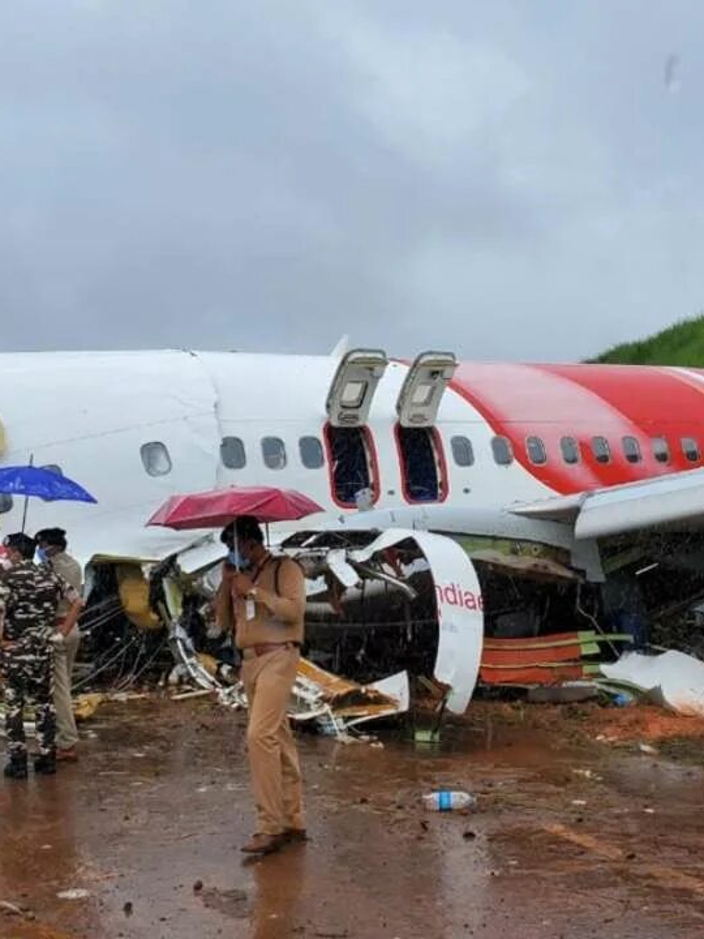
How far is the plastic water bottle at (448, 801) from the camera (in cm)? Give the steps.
Edge pixels: (422, 800), (475, 800)
True size ≈ 30.2 cm
Size in the image = 475 - 422 = 53 px
Focal length ≈ 1270 px
Depth = focal length × true size / size in the image = 1270 × 30.2 / 53 = 723.7 cm
